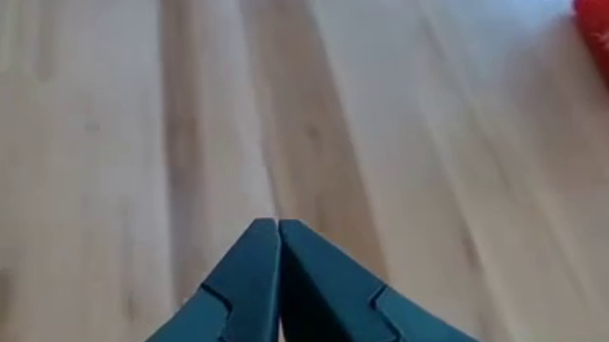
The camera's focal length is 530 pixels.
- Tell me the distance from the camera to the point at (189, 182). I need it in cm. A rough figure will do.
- 22 centimeters.
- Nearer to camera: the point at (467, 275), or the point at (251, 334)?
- The point at (251, 334).
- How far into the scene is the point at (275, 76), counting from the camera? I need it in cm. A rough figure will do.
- 27 centimeters.
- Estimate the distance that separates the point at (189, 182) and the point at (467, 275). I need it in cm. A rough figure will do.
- 12 centimeters.
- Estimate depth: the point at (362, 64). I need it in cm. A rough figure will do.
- 29 centimeters.
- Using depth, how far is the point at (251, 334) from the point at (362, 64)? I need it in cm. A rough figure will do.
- 24 centimeters.
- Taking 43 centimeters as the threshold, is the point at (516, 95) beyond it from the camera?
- No.
